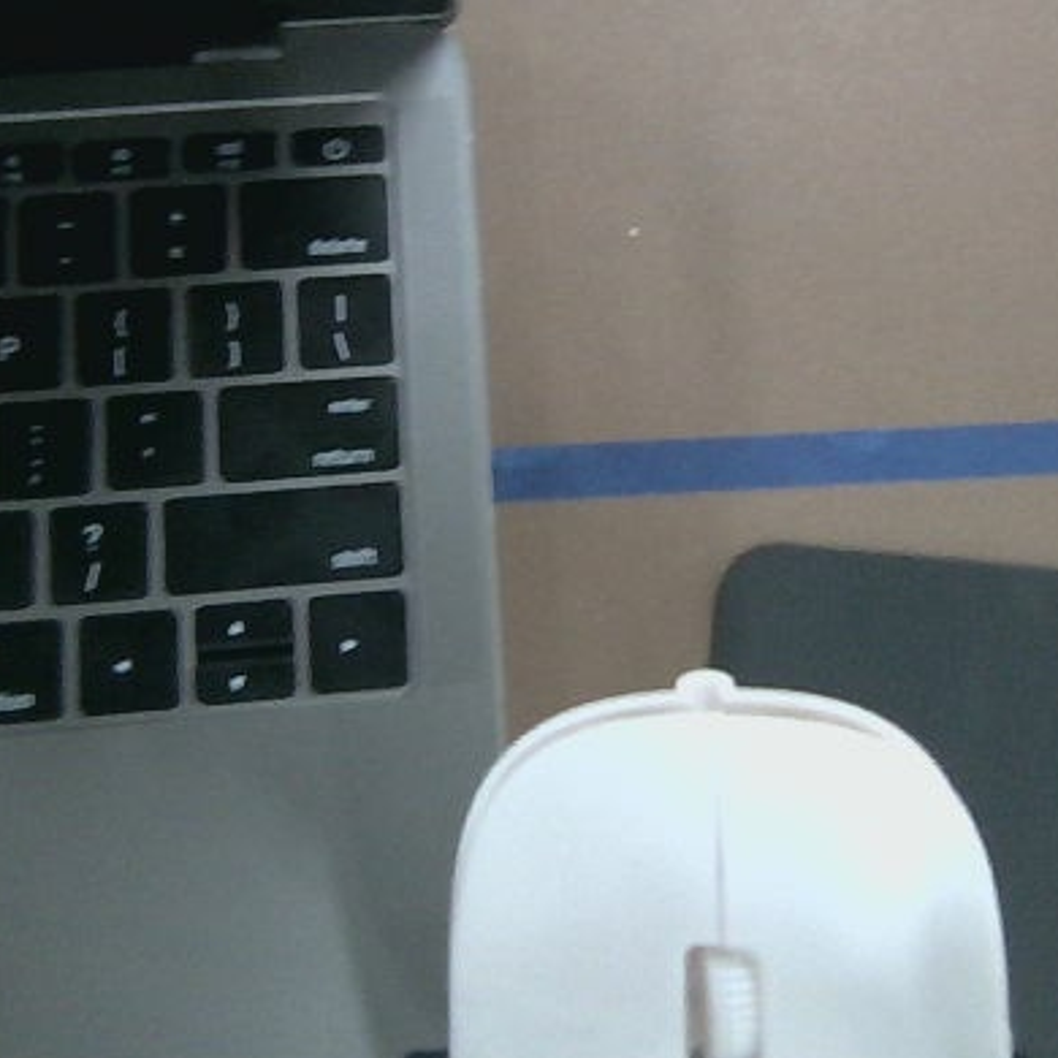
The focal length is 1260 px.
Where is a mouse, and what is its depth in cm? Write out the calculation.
Pixel: (720, 880)
Edges: (457, 873), (991, 873)
Span in pixels = 991 − 457 = 534 px
Real span ≈ 5.7 cm
Depth = focal length × real span / span in pixels = 1260 × 5.7 / 534 = 13.4 cm
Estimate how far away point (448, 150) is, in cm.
22.9
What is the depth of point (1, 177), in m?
0.222
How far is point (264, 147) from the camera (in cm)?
22.5
